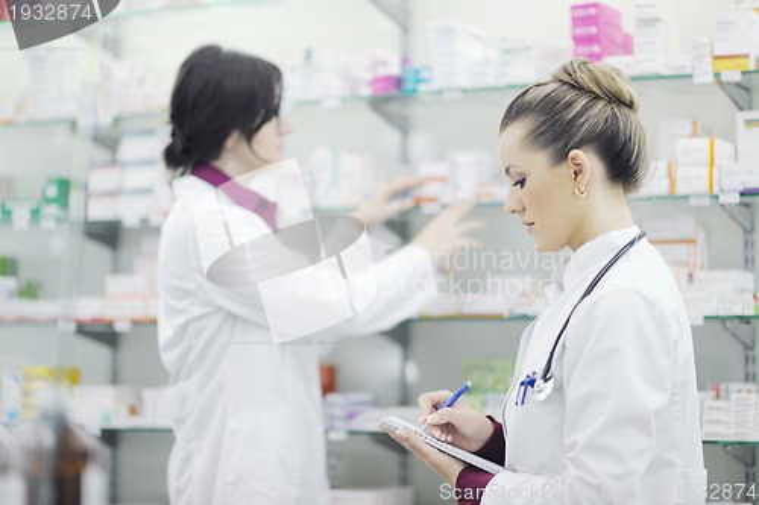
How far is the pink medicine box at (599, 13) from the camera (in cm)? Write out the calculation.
Opposite edges: (570, 14), (620, 13)
Real span ≈ 17.2 cm
Span in the image = √((620 - 570)² + (14 - 13)²) = 50 px
Focal length ≈ 1070 px
Distance from the camera = focal length × real span / span in the image = 1070 × 17.2 / 50 = 368.1 cm
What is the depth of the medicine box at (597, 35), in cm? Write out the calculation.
Opposite edges: (571, 33), (631, 37)
Real span ≈ 20.8 cm
Span in the image = √((631 - 571)² + (37 - 33)²) = 60 px
Distance from the camera = focal length × real span / span in the image = 1070 × 20.8 / 60 = 370.9 cm
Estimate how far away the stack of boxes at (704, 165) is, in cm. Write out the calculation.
Opposite edges: (675, 161), (734, 161)
Real span ≈ 19.9 cm
Span in the image = 734 - 675 = 59 px
Distance from the camera = focal length × real span / span in the image = 1070 × 19.9 / 59 = 360.9 cm
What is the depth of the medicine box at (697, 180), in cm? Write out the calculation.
Opposite edges: (675, 179), (718, 179)
Real span ≈ 14.3 cm
Span in the image = 718 - 675 = 43 px
Distance from the camera = focal length × real span / span in the image = 1070 × 14.3 / 43 = 355.8 cm
